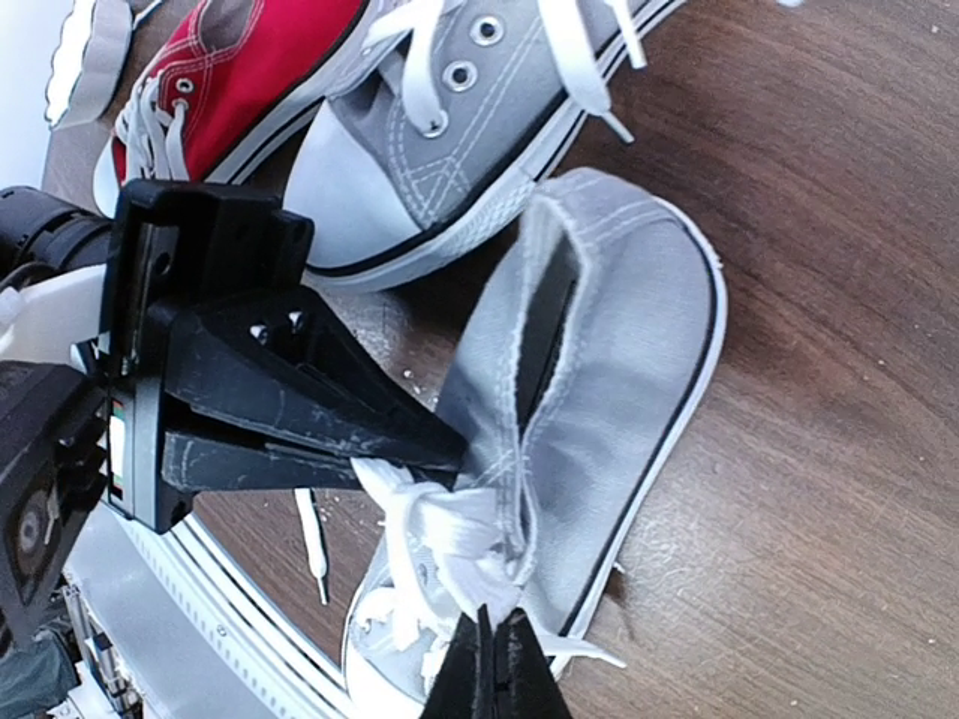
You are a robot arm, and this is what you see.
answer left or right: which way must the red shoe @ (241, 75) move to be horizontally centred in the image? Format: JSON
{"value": "right"}
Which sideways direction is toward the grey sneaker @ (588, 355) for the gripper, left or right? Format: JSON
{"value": "right"}
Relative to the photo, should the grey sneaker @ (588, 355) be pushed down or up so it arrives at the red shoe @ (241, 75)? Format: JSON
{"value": "up"}
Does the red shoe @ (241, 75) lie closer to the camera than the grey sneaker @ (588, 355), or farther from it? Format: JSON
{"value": "farther"}
